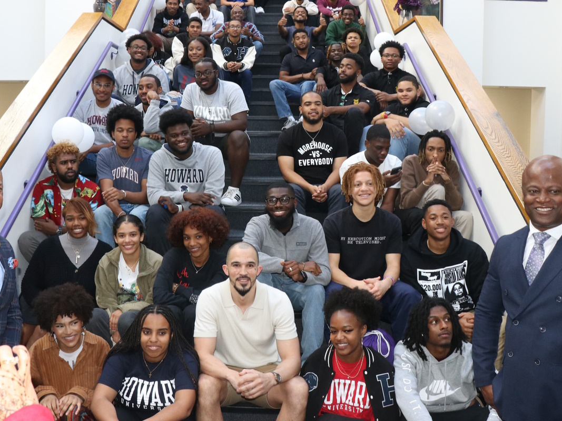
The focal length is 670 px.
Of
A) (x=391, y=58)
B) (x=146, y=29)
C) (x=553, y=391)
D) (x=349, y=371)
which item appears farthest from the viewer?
(x=146, y=29)

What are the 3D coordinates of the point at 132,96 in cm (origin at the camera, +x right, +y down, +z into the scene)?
(-129, -100, 574)

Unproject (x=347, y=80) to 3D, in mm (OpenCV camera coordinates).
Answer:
(564, -1103, 5670)

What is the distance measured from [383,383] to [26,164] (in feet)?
8.68

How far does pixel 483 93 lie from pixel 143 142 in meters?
2.49

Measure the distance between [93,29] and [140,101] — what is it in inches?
29.8

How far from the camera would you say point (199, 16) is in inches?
295

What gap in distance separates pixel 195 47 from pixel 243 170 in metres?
1.67

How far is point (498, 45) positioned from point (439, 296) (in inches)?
217

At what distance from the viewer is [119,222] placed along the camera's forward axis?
12.5 feet

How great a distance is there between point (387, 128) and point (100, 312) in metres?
2.55

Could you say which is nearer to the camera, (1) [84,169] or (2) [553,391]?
(2) [553,391]

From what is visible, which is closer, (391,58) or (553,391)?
(553,391)

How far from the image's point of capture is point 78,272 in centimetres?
380

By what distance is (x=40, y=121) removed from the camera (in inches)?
178

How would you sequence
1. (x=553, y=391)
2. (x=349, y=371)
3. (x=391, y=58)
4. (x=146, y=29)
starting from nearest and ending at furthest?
(x=553, y=391) → (x=349, y=371) → (x=391, y=58) → (x=146, y=29)

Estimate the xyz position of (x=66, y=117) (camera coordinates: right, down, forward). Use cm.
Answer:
(-160, -70, 489)

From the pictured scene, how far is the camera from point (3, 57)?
336 inches

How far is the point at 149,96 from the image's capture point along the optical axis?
5323 millimetres

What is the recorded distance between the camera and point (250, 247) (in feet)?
10.8

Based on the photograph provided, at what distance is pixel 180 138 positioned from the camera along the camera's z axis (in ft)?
14.4

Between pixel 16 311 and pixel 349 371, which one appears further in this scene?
pixel 349 371

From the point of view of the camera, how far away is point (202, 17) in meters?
7.66
